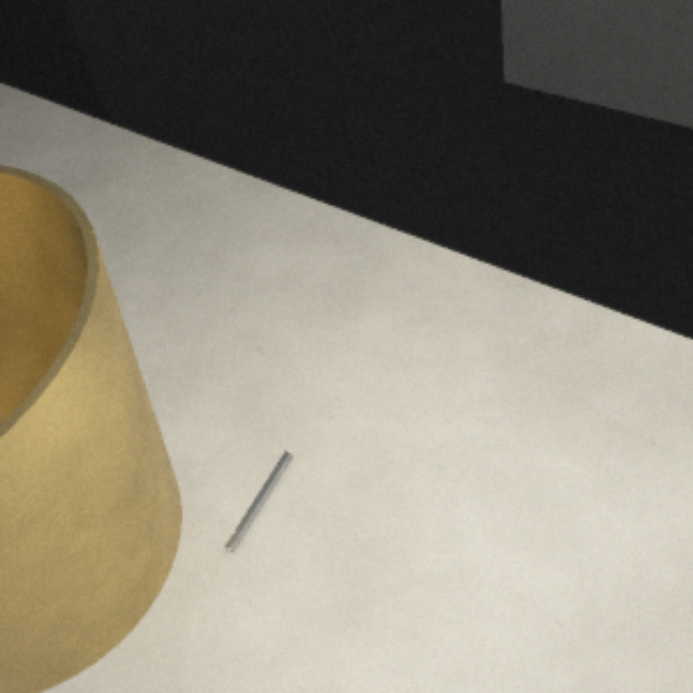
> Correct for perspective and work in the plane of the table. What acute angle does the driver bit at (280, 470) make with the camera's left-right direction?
About 63°
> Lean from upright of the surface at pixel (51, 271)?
About 5°
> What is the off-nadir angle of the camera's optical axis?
About 44°
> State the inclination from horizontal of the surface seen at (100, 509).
About 84°
